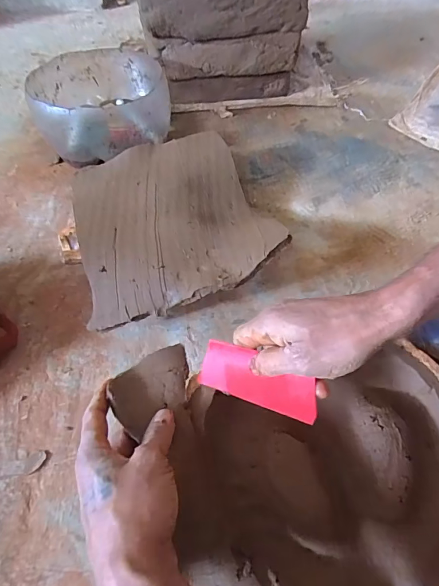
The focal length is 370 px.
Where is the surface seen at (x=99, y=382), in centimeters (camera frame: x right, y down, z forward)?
(-14.3, 10.7, 44.5)

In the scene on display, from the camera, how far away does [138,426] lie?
32.7cm

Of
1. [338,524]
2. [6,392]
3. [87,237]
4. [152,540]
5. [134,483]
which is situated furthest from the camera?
[87,237]

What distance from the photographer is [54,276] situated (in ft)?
1.761

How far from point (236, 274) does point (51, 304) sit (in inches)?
10.44

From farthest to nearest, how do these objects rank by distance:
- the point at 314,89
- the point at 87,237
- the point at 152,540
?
the point at 314,89, the point at 87,237, the point at 152,540

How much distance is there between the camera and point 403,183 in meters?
0.656

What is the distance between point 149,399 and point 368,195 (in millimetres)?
509

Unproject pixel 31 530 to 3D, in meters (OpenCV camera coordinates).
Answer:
(-0.179, 0.226, 0.356)

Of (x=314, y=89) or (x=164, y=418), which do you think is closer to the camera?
(x=164, y=418)

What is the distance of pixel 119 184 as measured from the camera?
56.1 centimetres

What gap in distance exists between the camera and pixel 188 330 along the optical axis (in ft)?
1.584

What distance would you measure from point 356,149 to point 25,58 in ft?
3.046

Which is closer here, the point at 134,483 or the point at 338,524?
the point at 134,483

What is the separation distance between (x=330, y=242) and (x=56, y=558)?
1.659 feet

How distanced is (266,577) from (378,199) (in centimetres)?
56.6

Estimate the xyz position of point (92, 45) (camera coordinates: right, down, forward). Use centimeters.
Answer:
(-36.6, -71.5, 107.8)

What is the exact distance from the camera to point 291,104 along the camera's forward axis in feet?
2.658

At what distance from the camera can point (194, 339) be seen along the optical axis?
0.475 metres

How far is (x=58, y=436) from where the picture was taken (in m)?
0.407

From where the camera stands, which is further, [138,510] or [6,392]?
[6,392]

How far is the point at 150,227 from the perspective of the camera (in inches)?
19.91

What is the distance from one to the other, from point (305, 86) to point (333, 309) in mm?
752
